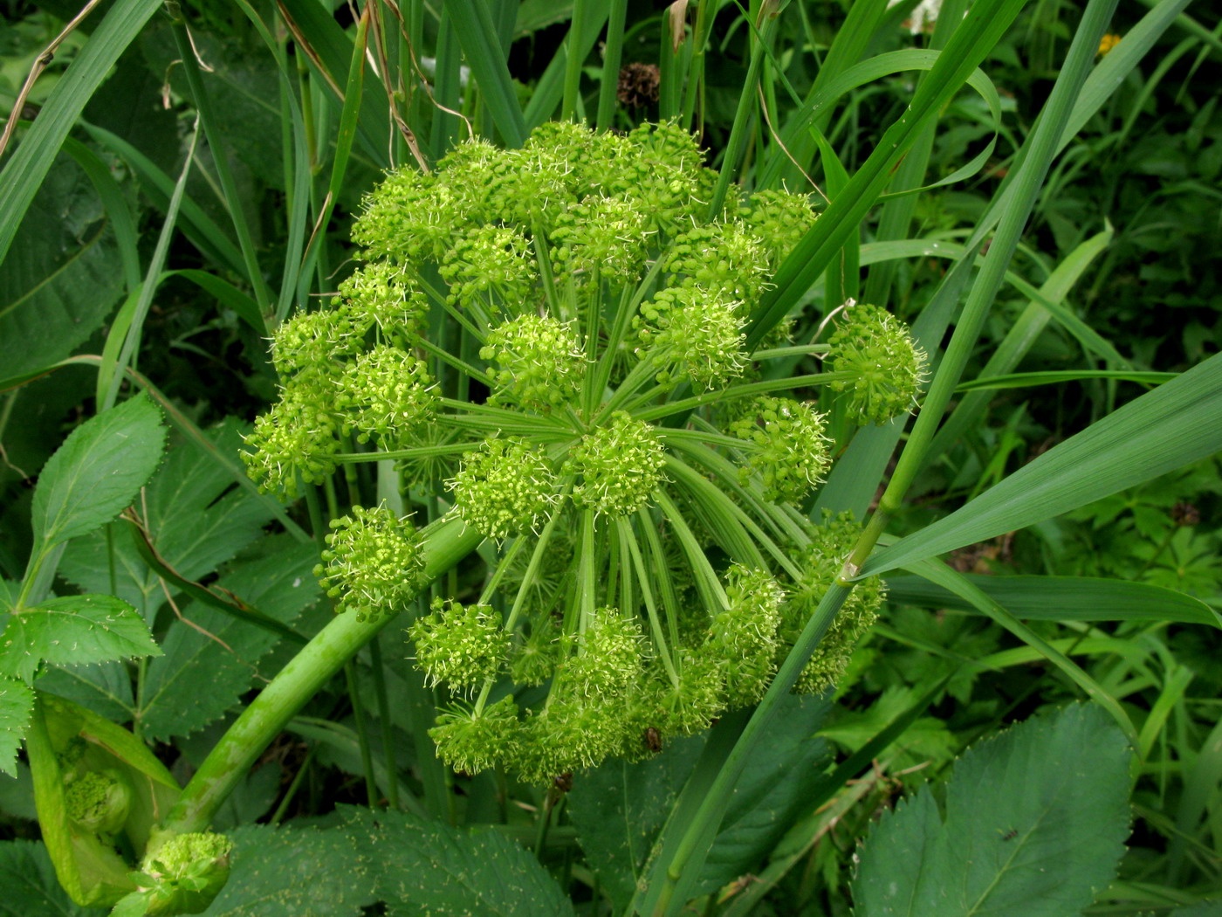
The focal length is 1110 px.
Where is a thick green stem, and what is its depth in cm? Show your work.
Location: (298, 691)
Edge pixels: (164, 825), (462, 522)
Apparent size = √((462 - 164)² + (825 - 522)²) = 425 px
Actual size ≈ 9.6 cm
Distance = focal length × actual size / apparent size = 1110 × 9.6 / 425 = 25.1 cm
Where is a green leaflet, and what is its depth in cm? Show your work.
Location: (174, 526)
Edge pixels: (85, 589), (242, 430)
Apparent size = √((242 - 85)² + (589 - 430)²) = 223 px
Actual size ≈ 6.8 cm
Distance = focal length × actual size / apparent size = 1110 × 6.8 / 223 = 33.8 cm
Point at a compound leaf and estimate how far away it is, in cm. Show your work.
Location: (225, 642)
Edge pixels: (147, 735), (308, 544)
Apparent size = √((308 - 147)² + (735 - 544)²) = 250 px
Actual size ≈ 7.1 cm
Distance = focal length × actual size / apparent size = 1110 × 7.1 / 250 = 31.5 cm
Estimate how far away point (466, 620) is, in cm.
24.0
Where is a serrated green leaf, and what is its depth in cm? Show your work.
Location: (656, 786)
Edge pixels: (580, 843), (825, 752)
Apparent size = √((825 - 580)² + (843 - 752)²) = 261 px
Actual size ≈ 7.2 cm
Distance = focal length × actual size / apparent size = 1110 × 7.2 / 261 = 30.6 cm
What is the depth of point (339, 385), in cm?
24.2
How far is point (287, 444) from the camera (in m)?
0.241
